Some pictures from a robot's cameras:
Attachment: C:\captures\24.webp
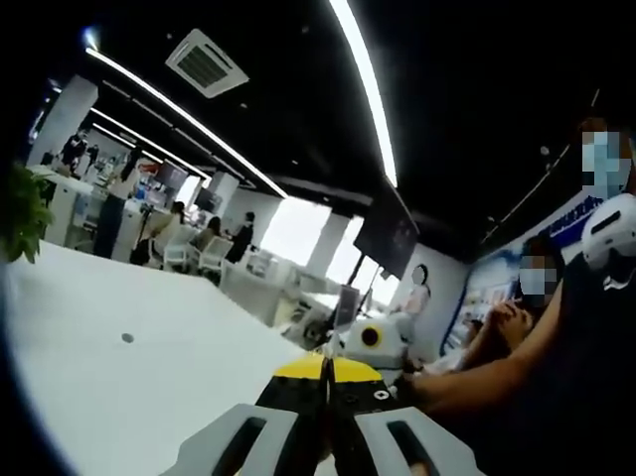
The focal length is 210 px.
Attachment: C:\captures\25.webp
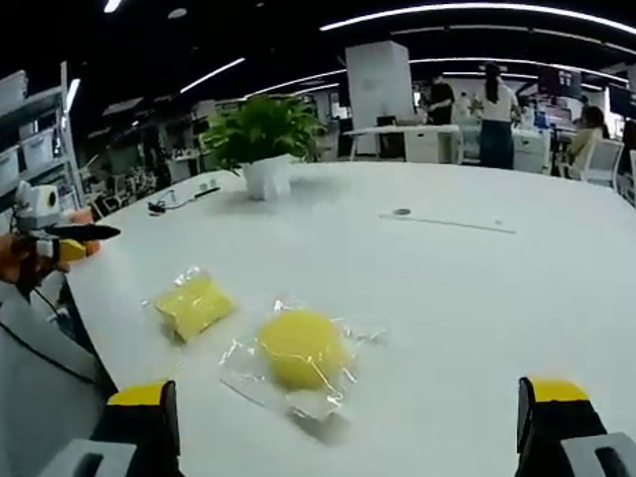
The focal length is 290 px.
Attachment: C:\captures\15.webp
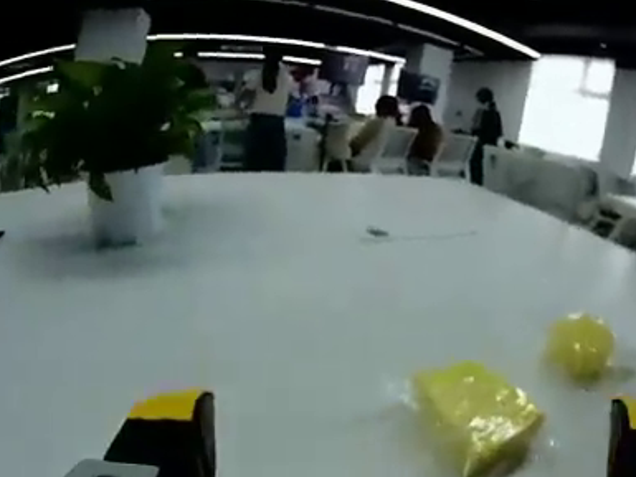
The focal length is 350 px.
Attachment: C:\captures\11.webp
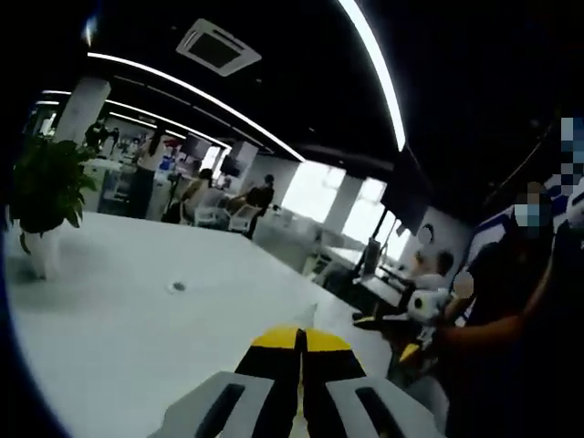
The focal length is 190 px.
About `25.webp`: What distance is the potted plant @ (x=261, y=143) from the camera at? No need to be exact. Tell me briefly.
0.8 m from the camera.
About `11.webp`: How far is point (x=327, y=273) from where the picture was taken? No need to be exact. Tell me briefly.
2.4 m from the camera.
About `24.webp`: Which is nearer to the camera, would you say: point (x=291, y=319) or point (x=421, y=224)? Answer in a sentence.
Pretty sure it's point (x=291, y=319).
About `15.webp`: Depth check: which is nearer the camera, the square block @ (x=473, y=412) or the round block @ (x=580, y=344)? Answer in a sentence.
The square block is the nearer one.
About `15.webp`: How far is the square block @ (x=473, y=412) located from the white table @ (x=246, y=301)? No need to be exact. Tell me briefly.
~0.3 m
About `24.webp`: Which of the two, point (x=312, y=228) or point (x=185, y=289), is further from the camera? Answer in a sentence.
Point (x=312, y=228) lies farther out.
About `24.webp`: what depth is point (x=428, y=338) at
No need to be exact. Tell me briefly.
Close to 3.9 m.
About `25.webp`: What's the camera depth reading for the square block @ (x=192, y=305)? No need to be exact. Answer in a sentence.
The square block @ (x=192, y=305) sits about 0.3 m away.
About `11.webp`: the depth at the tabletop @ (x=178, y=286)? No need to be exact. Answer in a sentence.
It's roughly 0.5 m from the lens.
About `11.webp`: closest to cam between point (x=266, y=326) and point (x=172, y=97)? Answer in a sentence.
Point (x=266, y=326) is nearer.
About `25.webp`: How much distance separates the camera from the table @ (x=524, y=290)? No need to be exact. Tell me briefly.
Roughly 0.3 m.
